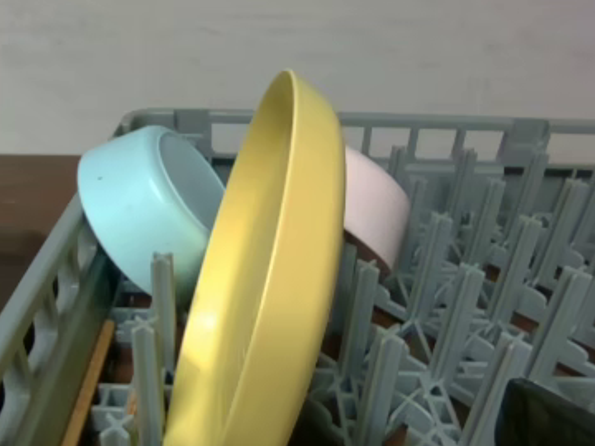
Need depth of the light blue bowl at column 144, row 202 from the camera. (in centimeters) 29.1 centimeters
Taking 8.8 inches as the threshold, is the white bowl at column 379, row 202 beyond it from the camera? Yep
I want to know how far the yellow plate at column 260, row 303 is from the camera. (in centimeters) 13.8 centimeters
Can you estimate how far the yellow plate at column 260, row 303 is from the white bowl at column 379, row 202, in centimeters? 20.4 centimeters
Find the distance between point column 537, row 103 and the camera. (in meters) 0.632 meters
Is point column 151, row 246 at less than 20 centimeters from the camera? Nope
